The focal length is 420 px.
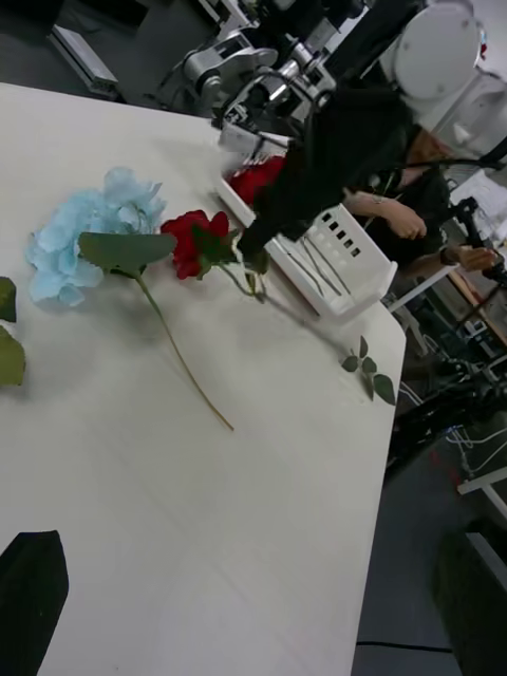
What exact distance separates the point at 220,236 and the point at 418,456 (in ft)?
3.101

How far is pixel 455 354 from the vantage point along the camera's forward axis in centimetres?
427.3

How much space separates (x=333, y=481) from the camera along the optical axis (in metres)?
0.512

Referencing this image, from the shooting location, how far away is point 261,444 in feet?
1.513

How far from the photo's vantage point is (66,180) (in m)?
0.490

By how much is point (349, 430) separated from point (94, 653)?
0.432m

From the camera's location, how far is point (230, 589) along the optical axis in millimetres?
336

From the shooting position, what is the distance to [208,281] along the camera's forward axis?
578mm

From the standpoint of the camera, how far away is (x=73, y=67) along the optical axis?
2.246 meters

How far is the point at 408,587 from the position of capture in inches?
71.47

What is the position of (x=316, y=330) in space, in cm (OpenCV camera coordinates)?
(11.4, -1.4, 72.6)

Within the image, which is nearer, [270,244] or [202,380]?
[202,380]

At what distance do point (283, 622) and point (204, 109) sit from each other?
2.257 metres

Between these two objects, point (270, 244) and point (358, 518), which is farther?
point (270, 244)

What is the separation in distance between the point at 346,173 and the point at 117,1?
3.752 meters

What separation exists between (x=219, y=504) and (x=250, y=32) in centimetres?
230.4

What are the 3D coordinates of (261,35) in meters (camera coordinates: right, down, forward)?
(0.049, -1.472, 1.987)

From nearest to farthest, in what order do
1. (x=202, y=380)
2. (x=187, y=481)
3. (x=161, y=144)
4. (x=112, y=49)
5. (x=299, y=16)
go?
(x=187, y=481)
(x=202, y=380)
(x=161, y=144)
(x=299, y=16)
(x=112, y=49)

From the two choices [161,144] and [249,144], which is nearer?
[249,144]

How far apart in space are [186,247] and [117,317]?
0.106 metres

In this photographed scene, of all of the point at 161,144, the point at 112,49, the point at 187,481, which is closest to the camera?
the point at 187,481

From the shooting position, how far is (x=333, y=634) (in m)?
0.379

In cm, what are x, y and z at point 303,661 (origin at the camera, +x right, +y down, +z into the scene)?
(4.4, 27.1, 34.3)
